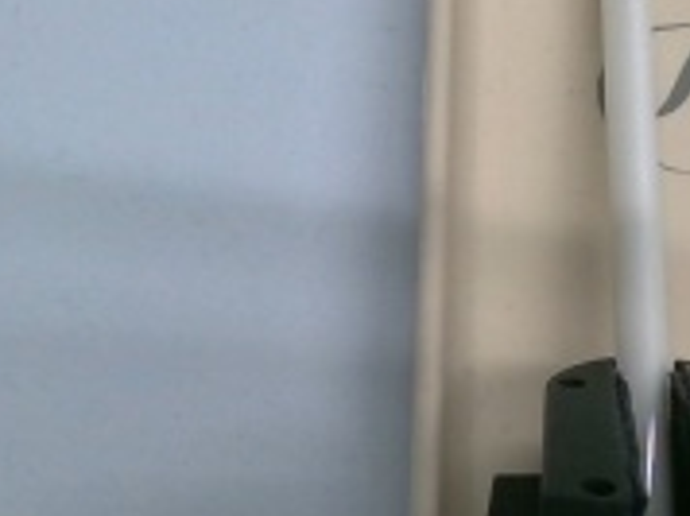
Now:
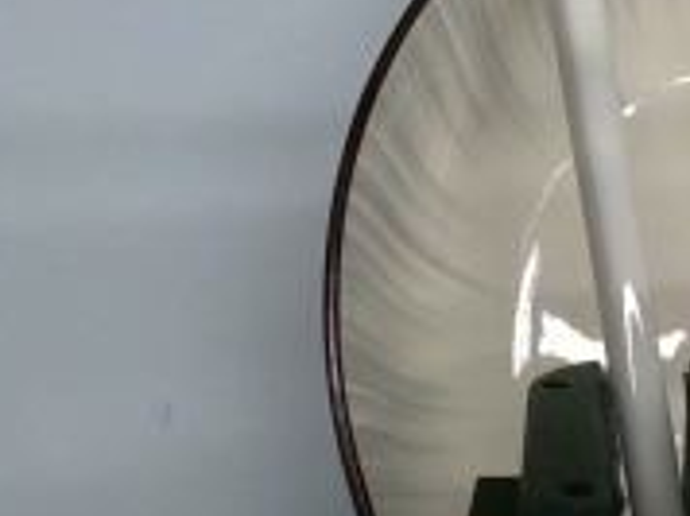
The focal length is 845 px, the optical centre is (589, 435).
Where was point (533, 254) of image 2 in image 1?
out of view
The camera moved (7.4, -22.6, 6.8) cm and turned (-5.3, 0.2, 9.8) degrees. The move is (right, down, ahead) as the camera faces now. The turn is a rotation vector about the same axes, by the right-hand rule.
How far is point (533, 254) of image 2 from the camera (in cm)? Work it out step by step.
In image 1: out of view, so can't triangulate
Depth ≈ 13.2 cm
